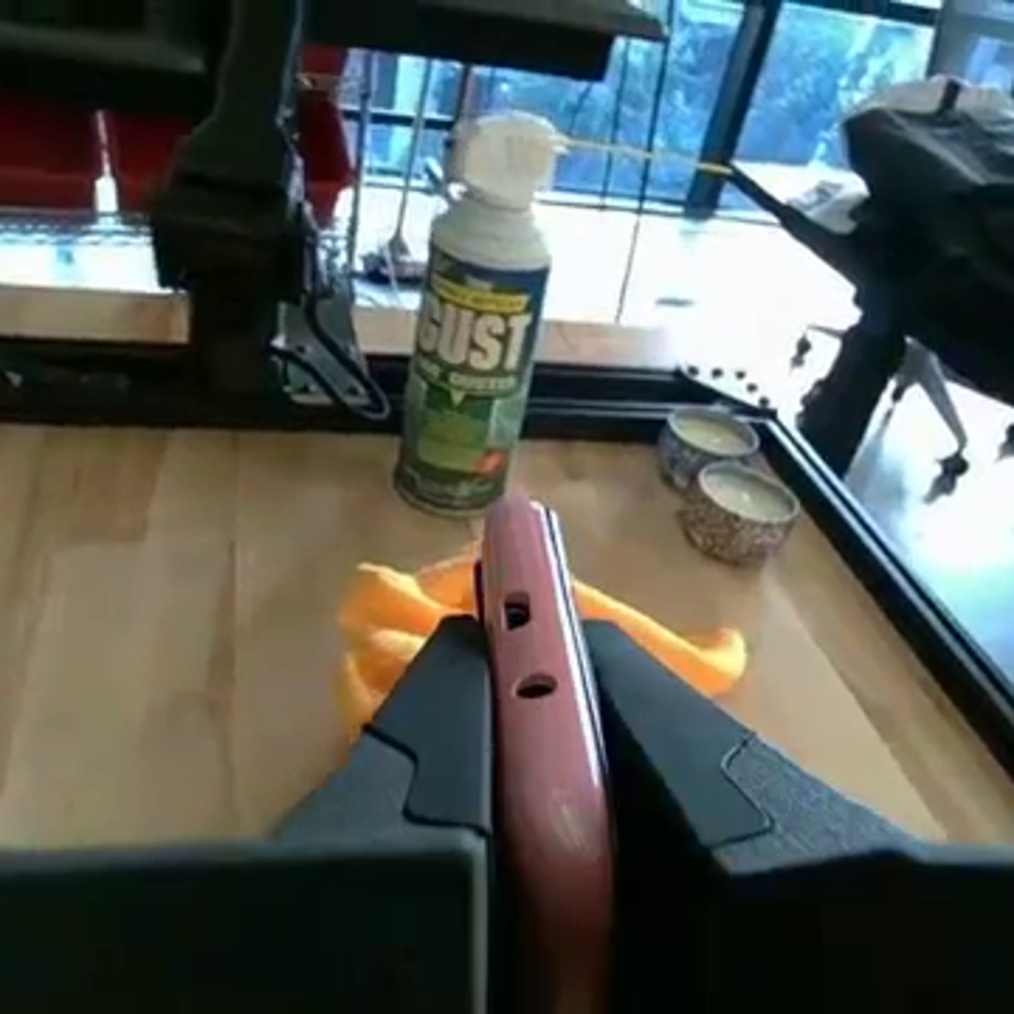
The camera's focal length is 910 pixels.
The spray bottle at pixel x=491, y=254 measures six centimetres across.
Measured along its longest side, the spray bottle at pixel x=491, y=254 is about twenty-two centimetres.
